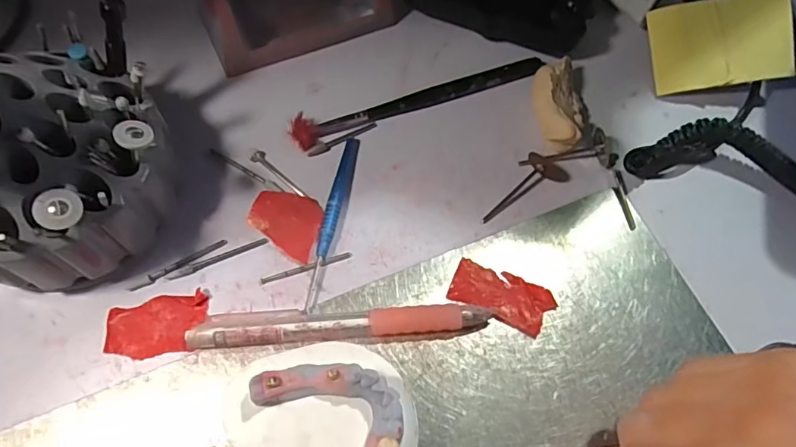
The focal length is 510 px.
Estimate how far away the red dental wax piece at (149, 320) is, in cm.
23.1
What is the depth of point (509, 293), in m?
0.241
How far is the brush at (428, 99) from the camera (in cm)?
28.5
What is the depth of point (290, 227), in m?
0.254
